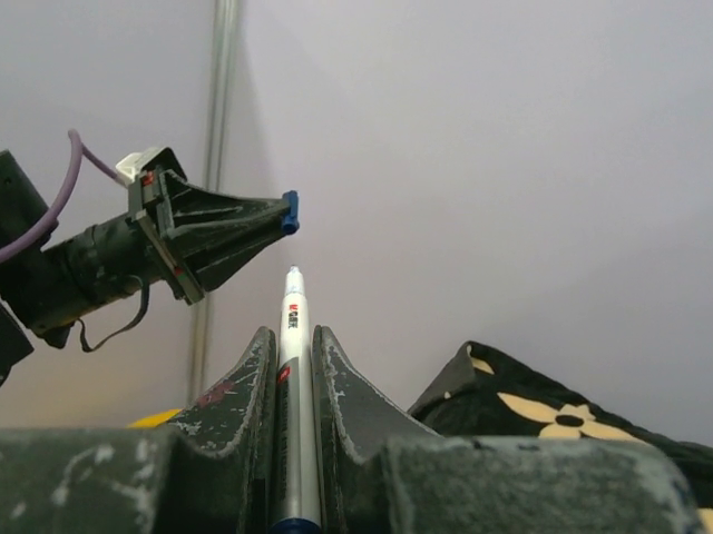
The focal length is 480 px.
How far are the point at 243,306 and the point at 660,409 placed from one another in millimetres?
715

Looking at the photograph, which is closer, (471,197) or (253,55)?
(471,197)

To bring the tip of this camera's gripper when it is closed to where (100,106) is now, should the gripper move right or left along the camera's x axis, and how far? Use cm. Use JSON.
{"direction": "left", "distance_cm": 39.2}

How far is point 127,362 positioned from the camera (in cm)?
86.5

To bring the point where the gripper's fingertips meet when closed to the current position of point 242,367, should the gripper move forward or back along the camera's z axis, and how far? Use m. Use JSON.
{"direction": "back", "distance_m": 0.042}

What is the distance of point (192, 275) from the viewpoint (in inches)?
12.89

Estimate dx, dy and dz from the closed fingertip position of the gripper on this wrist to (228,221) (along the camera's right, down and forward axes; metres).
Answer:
(-0.069, -0.052, 0.171)

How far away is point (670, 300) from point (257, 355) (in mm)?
706

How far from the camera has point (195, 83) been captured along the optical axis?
899 millimetres

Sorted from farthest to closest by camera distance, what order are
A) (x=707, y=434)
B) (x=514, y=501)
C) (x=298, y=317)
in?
(x=707, y=434) → (x=298, y=317) → (x=514, y=501)

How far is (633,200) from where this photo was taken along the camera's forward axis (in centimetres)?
67.6

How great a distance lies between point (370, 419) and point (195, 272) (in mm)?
275

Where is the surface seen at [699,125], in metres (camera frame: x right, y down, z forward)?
(0.423, -0.176, 0.634)

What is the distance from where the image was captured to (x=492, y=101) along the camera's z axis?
0.741 m

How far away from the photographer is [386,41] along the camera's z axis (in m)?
0.803

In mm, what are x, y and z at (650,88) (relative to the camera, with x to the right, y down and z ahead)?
(376, -231, 654)

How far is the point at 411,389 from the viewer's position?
832 millimetres

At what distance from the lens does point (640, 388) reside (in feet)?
2.268

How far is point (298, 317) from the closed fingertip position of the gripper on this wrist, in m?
0.006

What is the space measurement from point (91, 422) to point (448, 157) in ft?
2.505

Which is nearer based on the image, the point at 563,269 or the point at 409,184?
the point at 563,269

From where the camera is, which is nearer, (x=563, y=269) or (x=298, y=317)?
(x=298, y=317)

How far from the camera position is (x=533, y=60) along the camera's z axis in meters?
0.711

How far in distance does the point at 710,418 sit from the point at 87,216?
3.079 feet

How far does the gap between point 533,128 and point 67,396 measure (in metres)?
0.853

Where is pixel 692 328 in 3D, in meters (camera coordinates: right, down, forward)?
(0.433, 0.080, 0.660)

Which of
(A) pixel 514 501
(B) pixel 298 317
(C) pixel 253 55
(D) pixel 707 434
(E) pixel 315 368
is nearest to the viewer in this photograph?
(A) pixel 514 501
